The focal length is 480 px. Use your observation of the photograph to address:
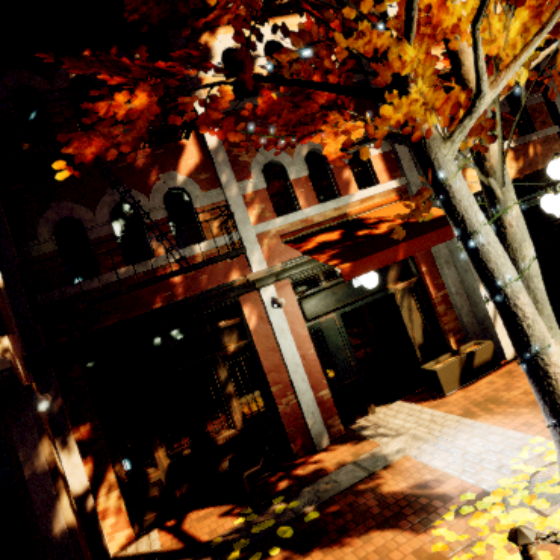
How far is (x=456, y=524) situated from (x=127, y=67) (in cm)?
621

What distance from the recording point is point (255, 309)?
9.20m

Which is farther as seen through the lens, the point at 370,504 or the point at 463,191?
the point at 370,504

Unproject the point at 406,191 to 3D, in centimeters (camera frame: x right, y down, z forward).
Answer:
(275, -199, 1053)

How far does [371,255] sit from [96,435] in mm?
5350

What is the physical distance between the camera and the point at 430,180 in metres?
5.10

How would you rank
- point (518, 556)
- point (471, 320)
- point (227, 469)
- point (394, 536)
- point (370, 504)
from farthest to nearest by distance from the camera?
point (471, 320) → point (227, 469) → point (370, 504) → point (394, 536) → point (518, 556)

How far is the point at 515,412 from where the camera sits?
7927mm

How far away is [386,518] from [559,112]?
10.00 m

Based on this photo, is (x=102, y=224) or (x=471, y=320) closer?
(x=102, y=224)

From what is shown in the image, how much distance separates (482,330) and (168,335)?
652cm

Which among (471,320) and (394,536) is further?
(471,320)

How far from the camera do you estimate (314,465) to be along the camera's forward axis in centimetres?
867

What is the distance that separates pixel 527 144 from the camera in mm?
11217

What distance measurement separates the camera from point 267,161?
9489 millimetres

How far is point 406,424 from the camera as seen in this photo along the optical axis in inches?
350

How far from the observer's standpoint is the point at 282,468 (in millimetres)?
9028

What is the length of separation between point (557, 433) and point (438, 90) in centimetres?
384

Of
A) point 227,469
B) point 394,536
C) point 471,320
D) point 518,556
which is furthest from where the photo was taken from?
point 471,320

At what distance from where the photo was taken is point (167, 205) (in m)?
8.97

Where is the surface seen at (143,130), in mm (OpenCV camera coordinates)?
(-1375, -1507, 4665)

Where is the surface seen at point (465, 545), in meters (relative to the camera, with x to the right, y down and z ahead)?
(1.92, 2.72, 5.46)

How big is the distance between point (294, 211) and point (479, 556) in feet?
21.0
